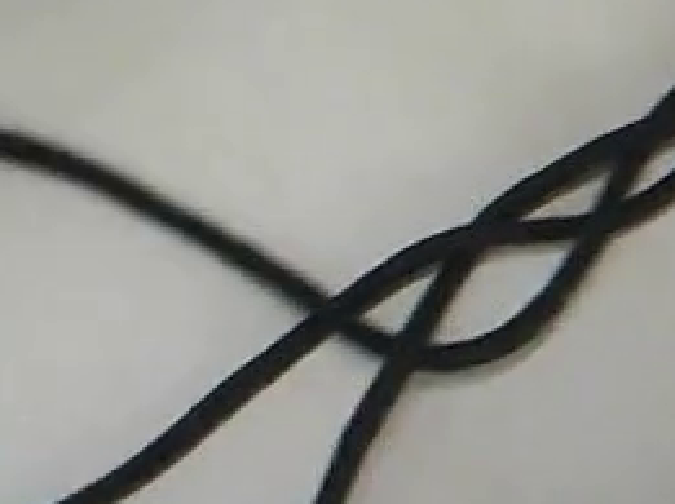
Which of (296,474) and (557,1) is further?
(557,1)

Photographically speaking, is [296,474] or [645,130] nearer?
[296,474]

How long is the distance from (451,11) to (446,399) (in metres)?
0.104

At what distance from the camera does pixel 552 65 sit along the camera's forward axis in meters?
0.338

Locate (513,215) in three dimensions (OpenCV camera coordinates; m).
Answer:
(0.044, -0.009, 0.322)

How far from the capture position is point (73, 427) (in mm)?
302

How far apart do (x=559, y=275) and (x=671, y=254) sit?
1.25 inches

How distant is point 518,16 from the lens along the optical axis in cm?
34.2

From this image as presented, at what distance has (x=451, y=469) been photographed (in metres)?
0.306

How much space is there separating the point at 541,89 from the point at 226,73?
84mm

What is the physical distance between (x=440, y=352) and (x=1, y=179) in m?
0.115

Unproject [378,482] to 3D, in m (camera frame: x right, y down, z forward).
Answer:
(0.010, 0.052, 0.304)

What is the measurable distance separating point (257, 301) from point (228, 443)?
33 mm

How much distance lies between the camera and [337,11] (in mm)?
338

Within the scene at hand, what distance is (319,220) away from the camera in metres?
0.321

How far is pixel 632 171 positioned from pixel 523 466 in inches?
3.12

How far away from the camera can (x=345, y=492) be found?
0.986ft

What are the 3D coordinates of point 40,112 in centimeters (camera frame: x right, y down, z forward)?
(-7.5, -3.5, 32.4)

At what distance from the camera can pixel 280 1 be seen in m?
0.338

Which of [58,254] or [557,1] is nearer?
[58,254]

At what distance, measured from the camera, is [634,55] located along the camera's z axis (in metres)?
0.341
